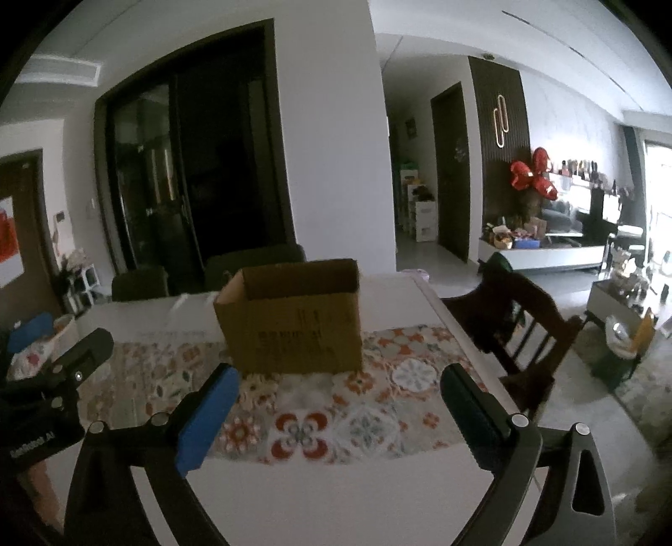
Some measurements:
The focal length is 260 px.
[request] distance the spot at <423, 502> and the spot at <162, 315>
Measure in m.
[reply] I'd say 0.815 m.
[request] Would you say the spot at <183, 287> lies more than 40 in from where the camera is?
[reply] Yes.
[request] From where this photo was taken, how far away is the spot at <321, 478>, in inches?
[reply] About 9.8 in.
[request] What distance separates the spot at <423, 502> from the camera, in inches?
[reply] The depth is 8.0 in.
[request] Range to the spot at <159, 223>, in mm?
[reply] I'd say 1500 mm.
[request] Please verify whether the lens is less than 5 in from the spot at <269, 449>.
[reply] No.
